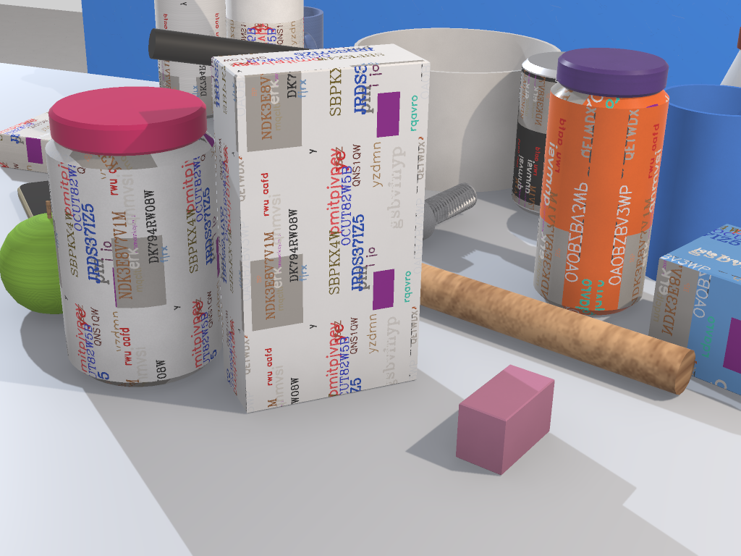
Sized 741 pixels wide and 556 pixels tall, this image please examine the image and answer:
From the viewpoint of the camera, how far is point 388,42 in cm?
93.8

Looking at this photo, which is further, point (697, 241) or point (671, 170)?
point (671, 170)

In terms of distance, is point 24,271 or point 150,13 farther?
point 150,13

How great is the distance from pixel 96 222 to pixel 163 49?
295 millimetres

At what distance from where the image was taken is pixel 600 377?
57.9cm

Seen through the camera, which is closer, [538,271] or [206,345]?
[206,345]

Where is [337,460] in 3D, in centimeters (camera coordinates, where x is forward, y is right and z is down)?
(50.2, -1.5, 8.5)

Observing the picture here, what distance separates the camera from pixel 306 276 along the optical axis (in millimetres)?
520

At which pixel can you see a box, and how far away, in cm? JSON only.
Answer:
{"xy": [320, 219], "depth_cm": 51.1}

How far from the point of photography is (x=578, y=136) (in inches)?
23.76

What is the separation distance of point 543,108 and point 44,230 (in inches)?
14.07

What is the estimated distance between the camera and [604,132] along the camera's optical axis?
23.47 inches

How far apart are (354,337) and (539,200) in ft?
0.959

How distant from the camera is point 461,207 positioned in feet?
2.540

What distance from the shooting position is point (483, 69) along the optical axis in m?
0.963

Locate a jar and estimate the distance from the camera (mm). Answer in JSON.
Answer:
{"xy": [600, 179], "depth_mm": 607}

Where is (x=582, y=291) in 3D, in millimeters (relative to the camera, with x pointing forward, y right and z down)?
(637, 126, 8)

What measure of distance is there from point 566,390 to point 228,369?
17.8 cm

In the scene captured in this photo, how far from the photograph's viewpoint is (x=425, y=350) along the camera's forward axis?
604 mm
